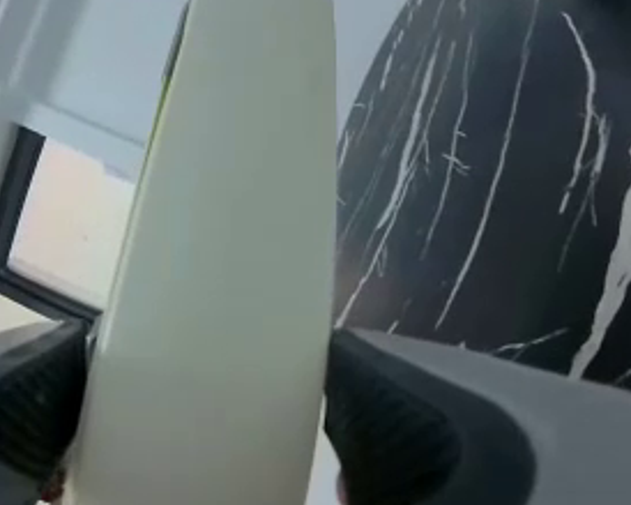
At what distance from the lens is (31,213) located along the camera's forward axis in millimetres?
1355

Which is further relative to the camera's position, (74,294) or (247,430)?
(74,294)

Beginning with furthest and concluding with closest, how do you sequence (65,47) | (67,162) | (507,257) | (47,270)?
(47,270), (67,162), (65,47), (507,257)

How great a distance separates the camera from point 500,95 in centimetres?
37.4

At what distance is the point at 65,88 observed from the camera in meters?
0.98

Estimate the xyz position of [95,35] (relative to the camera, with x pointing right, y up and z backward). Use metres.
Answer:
(-0.780, 0.791, -0.939)

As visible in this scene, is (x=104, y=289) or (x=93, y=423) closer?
(x=93, y=423)

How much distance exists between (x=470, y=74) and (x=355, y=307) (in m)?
0.34

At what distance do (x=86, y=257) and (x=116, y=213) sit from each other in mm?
306

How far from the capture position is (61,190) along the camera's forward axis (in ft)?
4.47

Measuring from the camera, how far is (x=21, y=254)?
1.43 m

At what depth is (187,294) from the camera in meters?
0.08

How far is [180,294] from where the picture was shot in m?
0.08

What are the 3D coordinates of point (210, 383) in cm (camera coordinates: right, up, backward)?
(-2.3, -3.2, -8.0)

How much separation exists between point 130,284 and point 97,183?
168.2cm

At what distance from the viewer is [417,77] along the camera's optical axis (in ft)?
1.75

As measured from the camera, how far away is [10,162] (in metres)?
1.19

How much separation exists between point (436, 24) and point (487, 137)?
273mm

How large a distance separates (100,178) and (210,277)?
1.68 metres

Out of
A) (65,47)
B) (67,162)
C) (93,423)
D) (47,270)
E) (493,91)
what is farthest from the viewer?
(47,270)

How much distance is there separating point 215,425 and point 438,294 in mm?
346

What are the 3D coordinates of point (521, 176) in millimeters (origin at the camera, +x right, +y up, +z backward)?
(201, 63, -333)

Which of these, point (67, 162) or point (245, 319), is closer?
point (245, 319)
